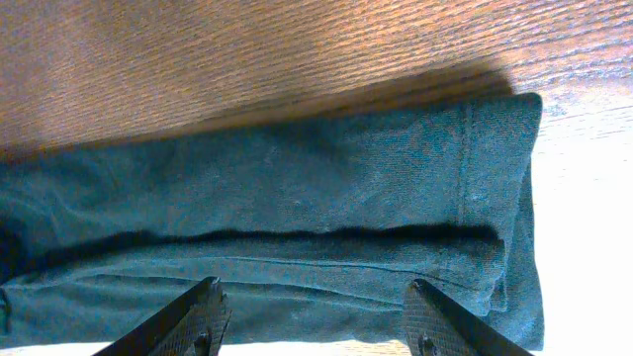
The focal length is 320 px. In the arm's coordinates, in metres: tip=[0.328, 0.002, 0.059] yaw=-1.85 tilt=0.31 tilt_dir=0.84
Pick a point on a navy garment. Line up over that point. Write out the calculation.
Navy garment: pixel (321, 211)
Where the gripper would land: (348, 219)
Gap right in the picture ≈ -0.013 m
Gap up in the picture ≈ 0.001 m
Picture right, in the arm's axes = (cos(yaw), sin(yaw)) = (cos(-1.85), sin(-1.85)) = (-0.276, -0.961)
Picture up, in the arm's axes = (-sin(yaw), cos(yaw)) = (0.961, -0.276)
Move = gap right × picture right + gap up × picture up = -0.013 × (-0.276, -0.961) + 0.001 × (0.961, -0.276) = (0.005, 0.012) m
Goal = tip + move = (0.328, 0.002) + (0.005, 0.012) = (0.333, 0.014) m
Distance to move = √(0.005² + 0.012²) = 0.013 m
Lined up already (within 0.02 m)? 0.013 < 0.02, so yes
